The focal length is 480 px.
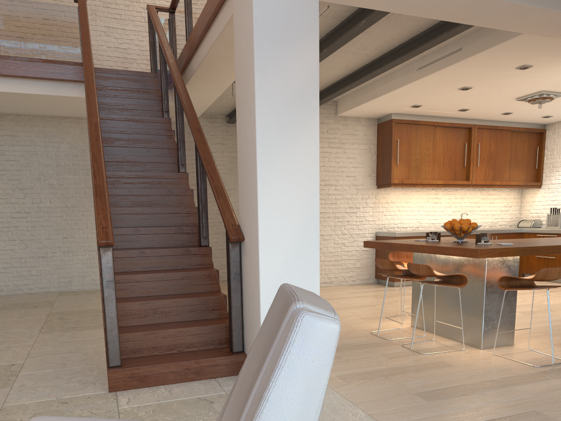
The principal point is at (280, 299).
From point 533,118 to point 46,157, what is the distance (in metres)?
8.25

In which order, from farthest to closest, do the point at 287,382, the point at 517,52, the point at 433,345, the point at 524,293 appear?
1. the point at 524,293
2. the point at 517,52
3. the point at 433,345
4. the point at 287,382

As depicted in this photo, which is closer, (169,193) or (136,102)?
(169,193)

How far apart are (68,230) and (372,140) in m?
5.36

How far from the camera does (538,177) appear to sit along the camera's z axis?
9010 millimetres

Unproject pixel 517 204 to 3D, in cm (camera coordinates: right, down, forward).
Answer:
(470, -188, 946)

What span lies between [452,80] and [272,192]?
401cm

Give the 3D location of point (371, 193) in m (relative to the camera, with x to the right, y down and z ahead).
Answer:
(1.58, -1.84, 8.25)

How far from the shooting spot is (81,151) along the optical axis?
7.94 meters

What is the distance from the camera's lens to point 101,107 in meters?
5.93

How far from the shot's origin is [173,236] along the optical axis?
4.53 metres

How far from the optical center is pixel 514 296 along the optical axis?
4.25 metres

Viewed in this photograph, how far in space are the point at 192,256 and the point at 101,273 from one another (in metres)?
1.23

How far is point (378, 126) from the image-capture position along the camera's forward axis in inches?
318

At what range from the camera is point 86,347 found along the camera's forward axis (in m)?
4.49

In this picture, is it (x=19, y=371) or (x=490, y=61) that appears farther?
(x=490, y=61)

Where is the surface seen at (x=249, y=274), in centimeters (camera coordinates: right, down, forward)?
(-22, -18, 341)

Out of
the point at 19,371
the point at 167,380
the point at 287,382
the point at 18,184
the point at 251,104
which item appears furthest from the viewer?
the point at 18,184

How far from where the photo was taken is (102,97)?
6146mm

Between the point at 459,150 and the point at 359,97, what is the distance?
2.31 metres

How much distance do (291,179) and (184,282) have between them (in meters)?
1.46

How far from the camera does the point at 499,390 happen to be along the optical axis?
3.23m

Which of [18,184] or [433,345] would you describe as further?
[18,184]
